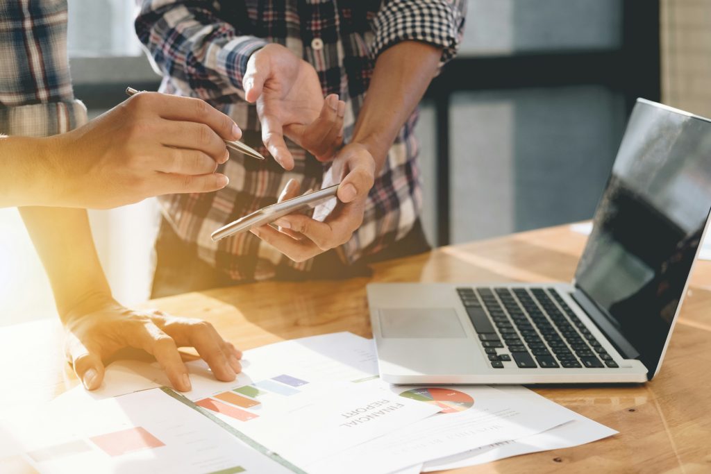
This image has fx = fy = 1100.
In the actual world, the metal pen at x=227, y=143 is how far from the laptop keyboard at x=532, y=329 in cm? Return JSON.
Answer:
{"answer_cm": 34.7}
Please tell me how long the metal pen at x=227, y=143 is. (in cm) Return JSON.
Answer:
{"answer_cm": 13.4}
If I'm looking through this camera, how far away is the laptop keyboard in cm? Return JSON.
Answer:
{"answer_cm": 105.8}
